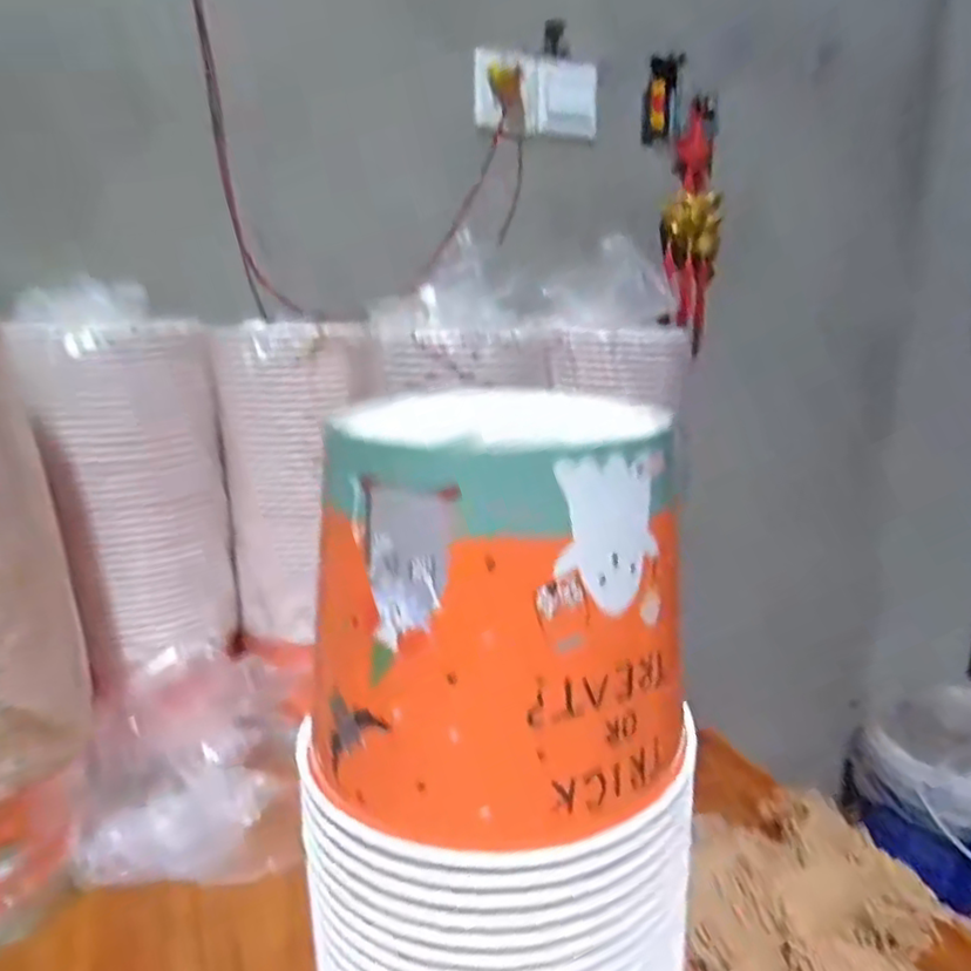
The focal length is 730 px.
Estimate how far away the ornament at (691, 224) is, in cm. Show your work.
Edge pixels: (696, 95), (694, 354)
True size ≈ 38.4 cm
Size in pixels = √((696 - 694)² + (354 - 95)²) = 259 px
Distance = focal length × true size / size in pixels = 730 × 38.4 / 259 = 108.2 cm
